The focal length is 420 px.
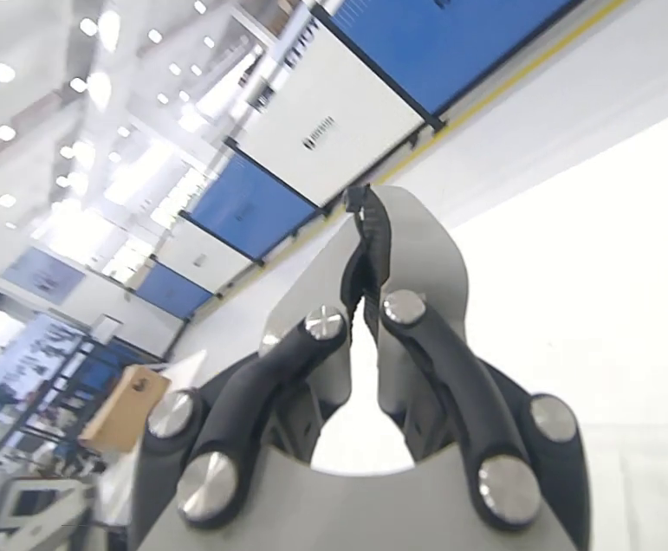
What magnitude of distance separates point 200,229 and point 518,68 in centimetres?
311.3

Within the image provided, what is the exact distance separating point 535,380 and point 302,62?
2.52m

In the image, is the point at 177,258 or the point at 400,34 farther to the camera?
the point at 177,258

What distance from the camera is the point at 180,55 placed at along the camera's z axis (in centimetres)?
544.2

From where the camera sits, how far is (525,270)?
1.364ft

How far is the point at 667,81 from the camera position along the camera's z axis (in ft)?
3.69

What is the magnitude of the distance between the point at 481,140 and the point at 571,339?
186.0 cm

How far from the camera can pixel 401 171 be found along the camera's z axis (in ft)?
8.36

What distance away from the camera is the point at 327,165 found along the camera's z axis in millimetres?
2979

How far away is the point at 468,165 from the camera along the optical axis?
75.19 inches

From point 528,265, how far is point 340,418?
32.9cm

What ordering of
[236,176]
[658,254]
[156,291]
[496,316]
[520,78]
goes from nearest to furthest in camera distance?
[658,254] < [496,316] < [520,78] < [236,176] < [156,291]

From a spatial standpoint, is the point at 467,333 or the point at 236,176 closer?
the point at 467,333

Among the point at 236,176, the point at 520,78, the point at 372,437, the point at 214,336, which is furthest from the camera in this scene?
the point at 214,336

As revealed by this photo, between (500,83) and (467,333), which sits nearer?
(467,333)

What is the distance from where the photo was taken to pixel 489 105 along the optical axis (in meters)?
2.02

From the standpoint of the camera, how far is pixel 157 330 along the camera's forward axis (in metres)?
5.42

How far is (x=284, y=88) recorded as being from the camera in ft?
8.34

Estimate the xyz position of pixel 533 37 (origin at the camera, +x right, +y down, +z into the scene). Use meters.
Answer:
(1.107, -1.306, 1.877)

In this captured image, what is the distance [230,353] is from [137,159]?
3.83 metres

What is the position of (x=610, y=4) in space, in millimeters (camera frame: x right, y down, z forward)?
(1323, -1285, 1566)

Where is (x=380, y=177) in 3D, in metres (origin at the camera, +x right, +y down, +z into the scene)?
(0.377, -0.736, 2.776)

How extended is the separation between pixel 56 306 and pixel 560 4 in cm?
585.9
